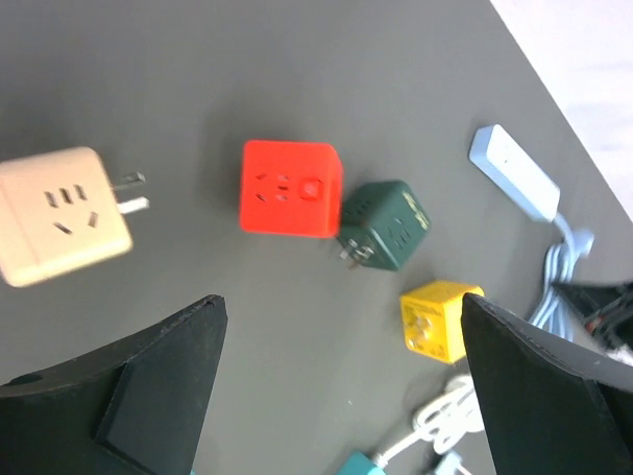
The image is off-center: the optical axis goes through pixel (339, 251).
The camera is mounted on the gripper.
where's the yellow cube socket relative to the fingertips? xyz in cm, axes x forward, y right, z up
[23.5, 8.7, -3.4]
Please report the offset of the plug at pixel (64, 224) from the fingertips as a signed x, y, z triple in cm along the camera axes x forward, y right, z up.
[5.0, -13.7, 3.2]
